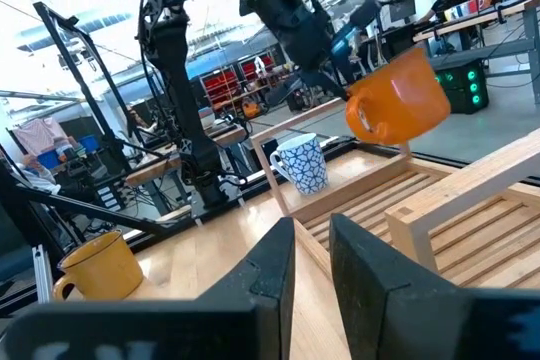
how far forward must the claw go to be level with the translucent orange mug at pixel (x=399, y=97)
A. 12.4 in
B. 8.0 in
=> A
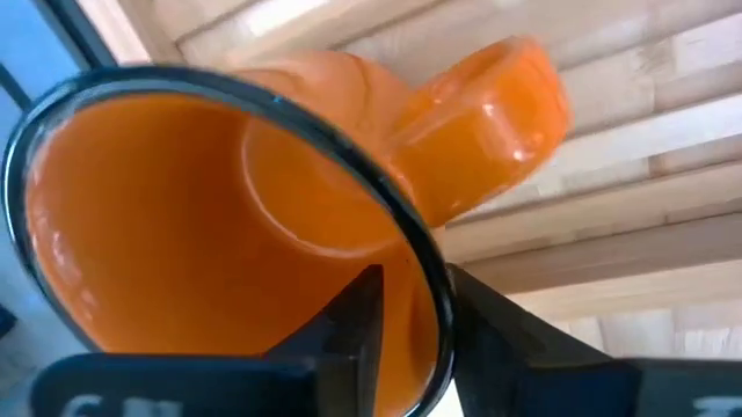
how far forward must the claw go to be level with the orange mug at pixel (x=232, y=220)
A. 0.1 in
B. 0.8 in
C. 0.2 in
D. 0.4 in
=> B
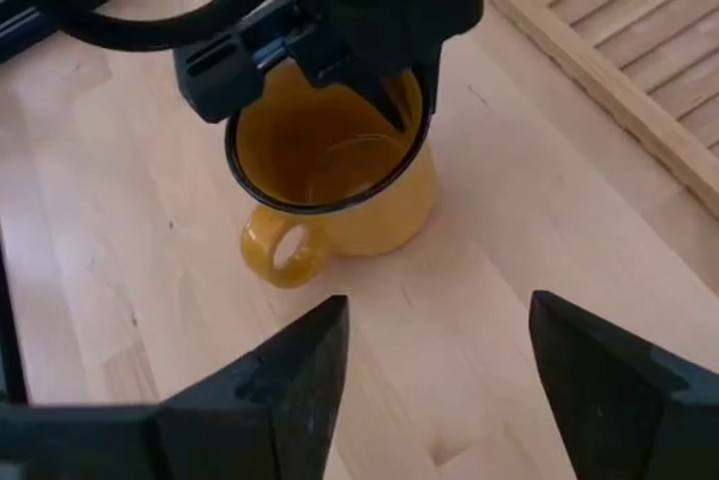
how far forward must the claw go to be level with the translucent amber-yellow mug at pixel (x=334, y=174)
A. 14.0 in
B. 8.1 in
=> B
